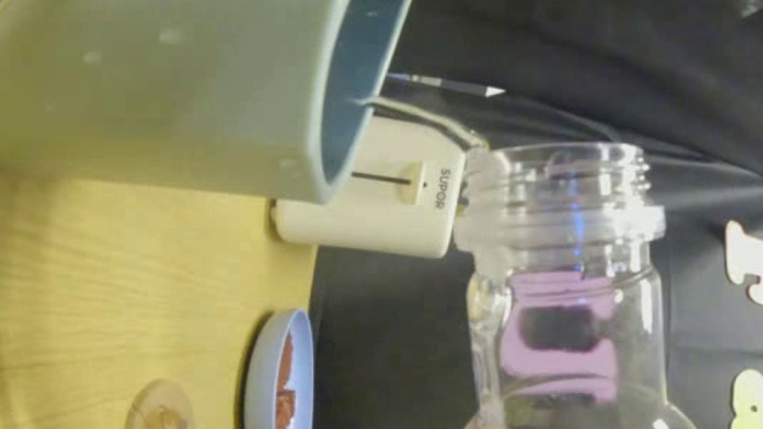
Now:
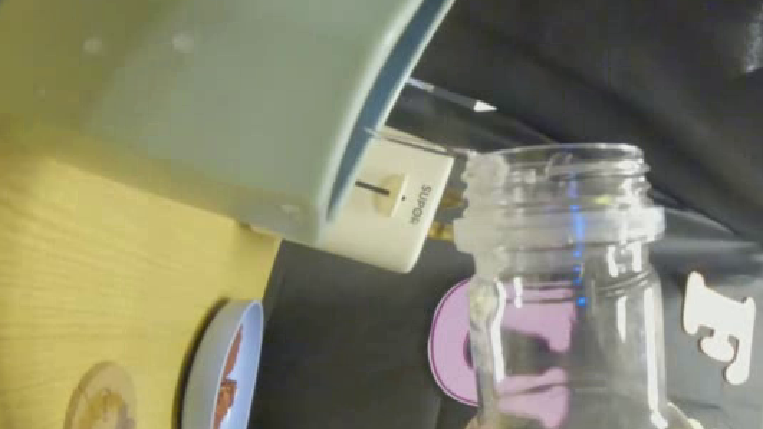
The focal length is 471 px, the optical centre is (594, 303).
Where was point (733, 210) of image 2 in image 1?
[758, 154]
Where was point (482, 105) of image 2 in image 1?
[491, 90]
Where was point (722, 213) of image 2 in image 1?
[748, 159]
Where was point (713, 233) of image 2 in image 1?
[743, 180]
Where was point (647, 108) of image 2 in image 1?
[652, 66]
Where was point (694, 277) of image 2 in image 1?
[732, 226]
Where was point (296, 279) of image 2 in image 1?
[340, 284]
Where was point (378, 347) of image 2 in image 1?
[431, 339]
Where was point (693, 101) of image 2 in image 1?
[695, 53]
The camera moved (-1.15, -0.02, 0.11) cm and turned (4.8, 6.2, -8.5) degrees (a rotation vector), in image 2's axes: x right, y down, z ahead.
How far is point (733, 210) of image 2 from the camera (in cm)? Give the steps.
In image 1: (758, 154)
Lens distortion: too large to triangulate
Depth by eye ≈ 133.6 cm
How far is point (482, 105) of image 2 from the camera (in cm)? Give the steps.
In image 1: (491, 90)
Lens distortion: too large to triangulate
Depth by eye ≈ 94.8 cm
